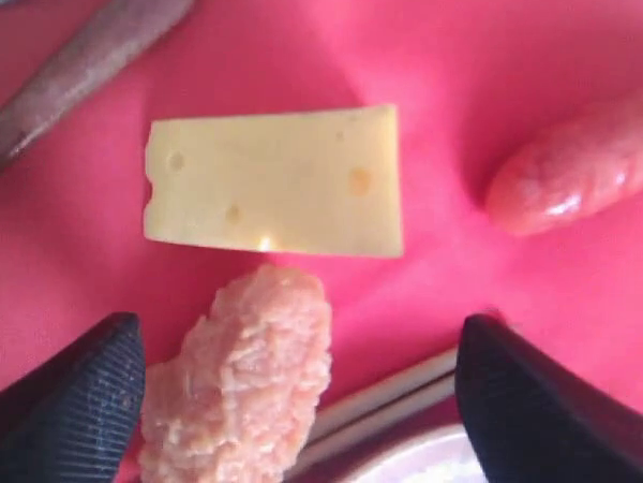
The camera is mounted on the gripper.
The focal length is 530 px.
- Suppose the frame were flipped horizontally; would the cheese wedge then be rightward of the sausage?
- Yes.
- If the left and right halves of the photo were swapped, would the sausage end up in the right half?
- No.
